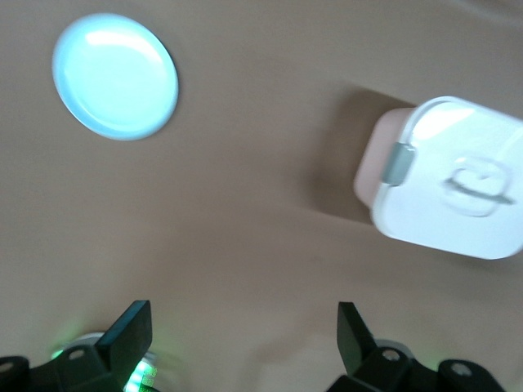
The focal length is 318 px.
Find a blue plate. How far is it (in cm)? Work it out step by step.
Location: (114, 76)
Edges: (74, 117), (155, 36)
Size in the image = sqrt((155 - 74)^2 + (117 - 36)^2) = 115 px
Real size ≈ 18.5 cm
Depth = focal length * real size / size in the image = 318 * 18.5 / 115 = 51.2 cm
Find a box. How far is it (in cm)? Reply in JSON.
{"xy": [446, 175], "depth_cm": 50.6}
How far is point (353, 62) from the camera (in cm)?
57.2
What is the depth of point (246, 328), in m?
0.73
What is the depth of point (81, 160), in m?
0.55
